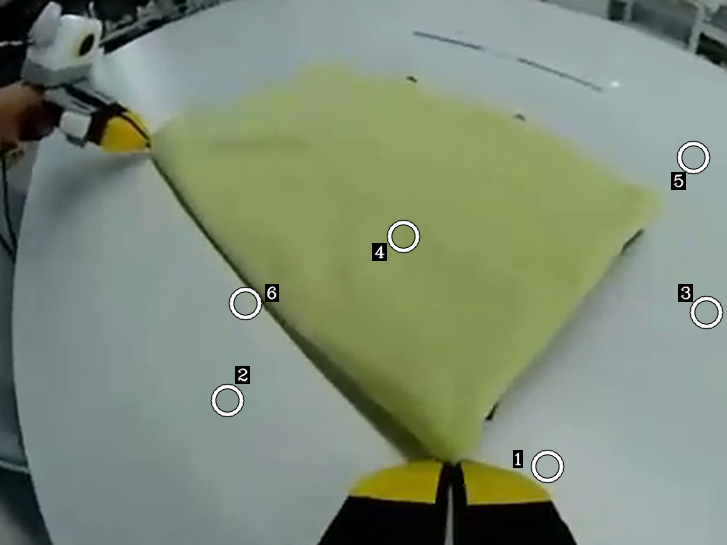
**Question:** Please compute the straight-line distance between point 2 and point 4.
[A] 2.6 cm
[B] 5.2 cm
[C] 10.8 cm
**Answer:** C

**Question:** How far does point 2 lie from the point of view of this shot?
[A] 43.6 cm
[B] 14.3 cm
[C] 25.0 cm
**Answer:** B

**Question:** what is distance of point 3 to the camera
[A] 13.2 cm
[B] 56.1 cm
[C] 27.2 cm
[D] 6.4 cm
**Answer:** A

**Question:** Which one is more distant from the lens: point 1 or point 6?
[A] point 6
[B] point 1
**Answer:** A

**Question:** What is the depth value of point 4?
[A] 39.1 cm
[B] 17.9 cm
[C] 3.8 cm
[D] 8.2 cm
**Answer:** B

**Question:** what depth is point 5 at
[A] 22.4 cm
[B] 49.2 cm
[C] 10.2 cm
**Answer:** A

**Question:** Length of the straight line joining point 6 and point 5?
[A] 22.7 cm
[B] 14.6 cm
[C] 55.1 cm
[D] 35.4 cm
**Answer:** D

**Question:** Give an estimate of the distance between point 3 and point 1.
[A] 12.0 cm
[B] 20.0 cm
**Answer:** A

